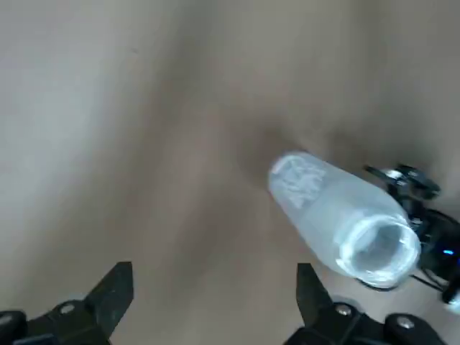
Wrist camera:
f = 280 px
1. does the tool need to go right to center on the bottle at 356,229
Yes
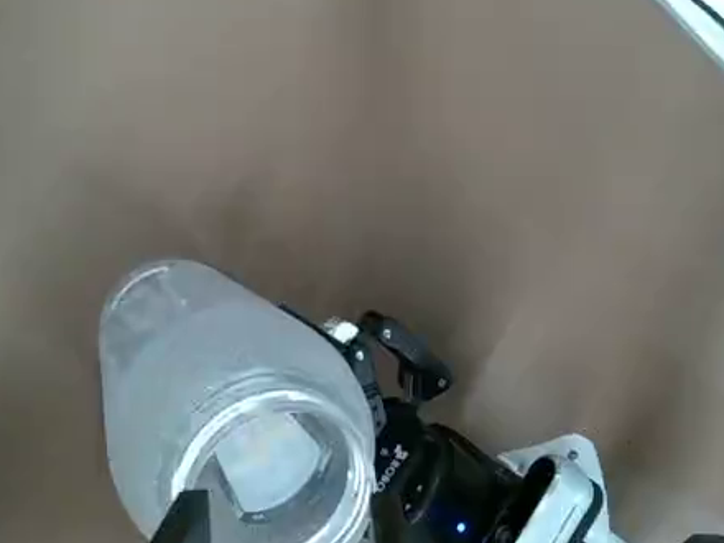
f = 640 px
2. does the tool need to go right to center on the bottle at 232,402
No
